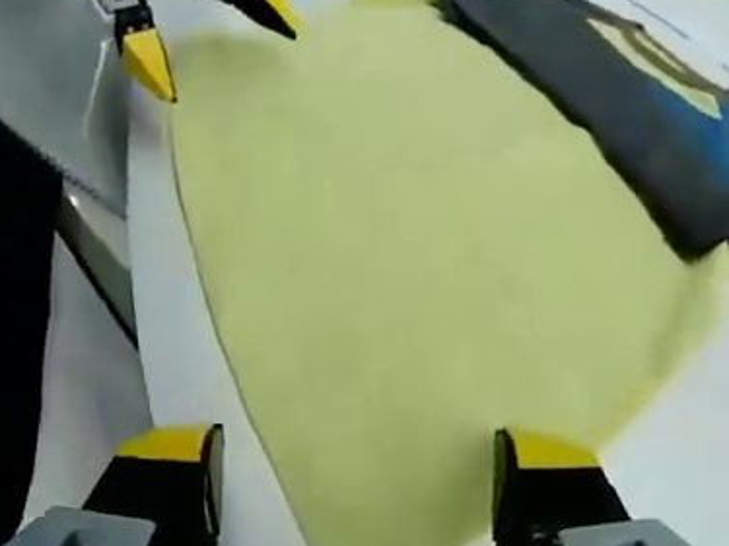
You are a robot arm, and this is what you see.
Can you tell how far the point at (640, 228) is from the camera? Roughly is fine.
About 17 centimetres
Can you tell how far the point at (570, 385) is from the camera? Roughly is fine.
About 13 centimetres
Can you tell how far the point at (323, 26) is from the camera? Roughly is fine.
About 28 centimetres
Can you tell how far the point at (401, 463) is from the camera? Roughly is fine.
About 12 centimetres
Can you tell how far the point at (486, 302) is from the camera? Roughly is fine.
About 15 centimetres
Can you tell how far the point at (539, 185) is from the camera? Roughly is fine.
About 19 centimetres
